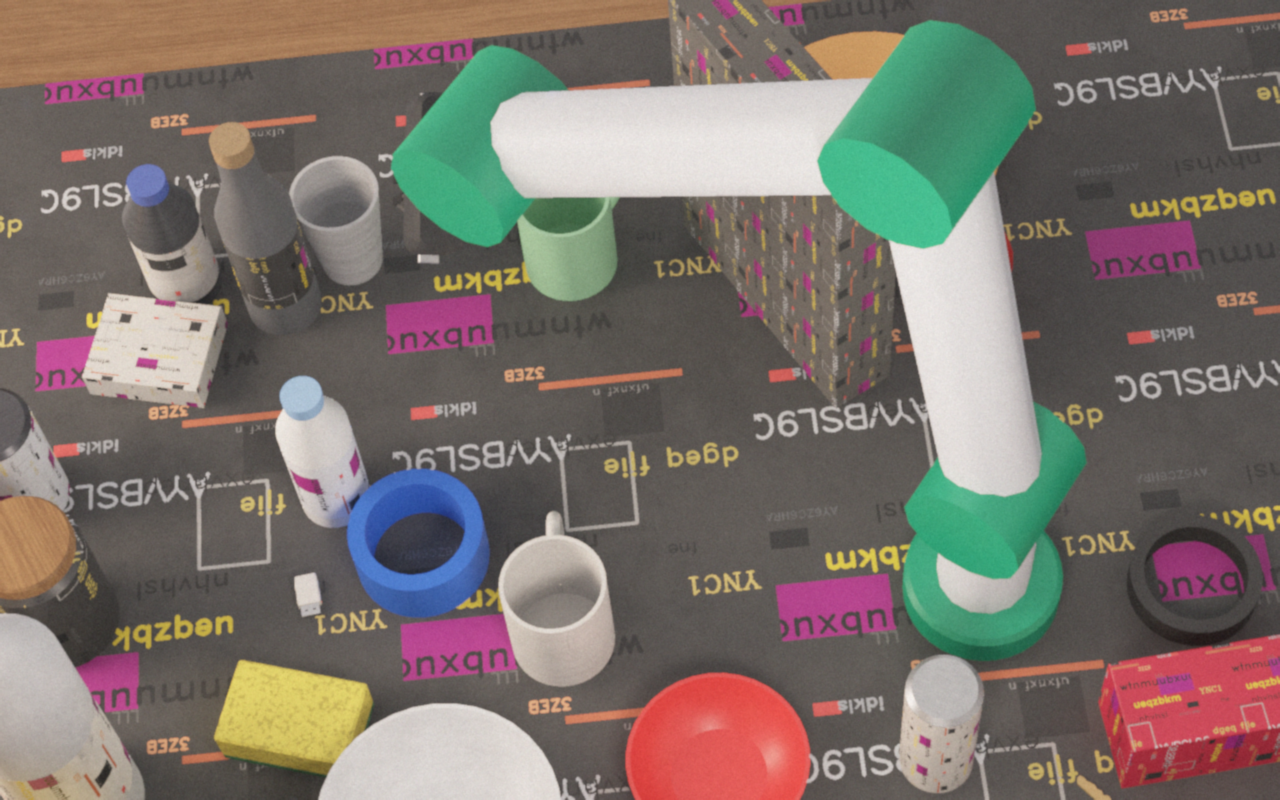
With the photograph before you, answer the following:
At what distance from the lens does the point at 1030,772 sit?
1.840 m

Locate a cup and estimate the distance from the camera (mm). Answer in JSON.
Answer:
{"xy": [340, 217], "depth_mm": 2075}

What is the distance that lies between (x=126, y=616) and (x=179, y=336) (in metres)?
0.233

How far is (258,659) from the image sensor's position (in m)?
1.917

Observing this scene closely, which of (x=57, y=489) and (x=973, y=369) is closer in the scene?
(x=973, y=369)

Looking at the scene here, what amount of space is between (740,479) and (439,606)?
252 mm

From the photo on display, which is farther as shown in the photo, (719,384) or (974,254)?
(719,384)

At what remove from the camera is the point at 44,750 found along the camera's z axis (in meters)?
1.685

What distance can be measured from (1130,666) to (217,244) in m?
0.821

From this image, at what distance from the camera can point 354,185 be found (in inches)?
80.37

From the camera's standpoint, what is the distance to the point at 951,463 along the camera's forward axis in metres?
1.697

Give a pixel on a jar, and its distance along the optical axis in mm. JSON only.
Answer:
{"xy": [55, 577], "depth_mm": 1811}

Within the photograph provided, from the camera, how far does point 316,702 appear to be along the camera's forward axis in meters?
1.857

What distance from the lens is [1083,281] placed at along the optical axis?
203.9 cm

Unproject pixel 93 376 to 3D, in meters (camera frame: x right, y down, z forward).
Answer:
(-0.431, -0.019, 2.014)

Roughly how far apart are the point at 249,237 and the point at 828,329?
17.44 inches

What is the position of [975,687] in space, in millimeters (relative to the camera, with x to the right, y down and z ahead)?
(227, 195, 1731)

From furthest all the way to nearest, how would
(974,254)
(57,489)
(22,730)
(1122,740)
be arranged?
(57,489)
(1122,740)
(22,730)
(974,254)

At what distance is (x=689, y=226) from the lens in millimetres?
2074
